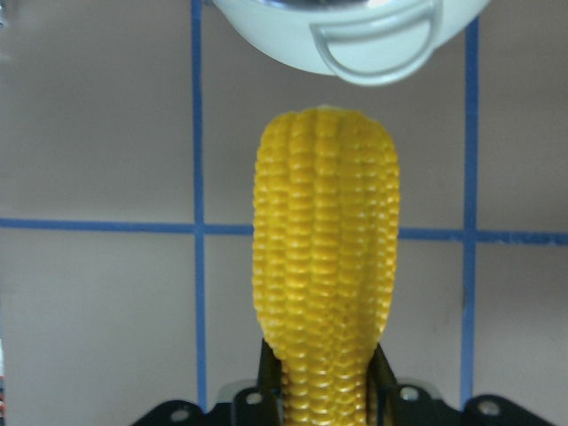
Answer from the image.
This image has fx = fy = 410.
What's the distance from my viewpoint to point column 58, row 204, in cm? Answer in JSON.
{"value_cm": 39.8}
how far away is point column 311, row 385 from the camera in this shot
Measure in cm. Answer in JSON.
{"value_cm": 12.4}
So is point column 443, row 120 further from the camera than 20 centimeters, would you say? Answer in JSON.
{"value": true}
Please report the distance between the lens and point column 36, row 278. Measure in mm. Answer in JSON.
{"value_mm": 408}
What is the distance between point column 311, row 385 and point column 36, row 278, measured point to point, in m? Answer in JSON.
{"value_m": 0.383}
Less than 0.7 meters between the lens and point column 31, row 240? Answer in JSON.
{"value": true}
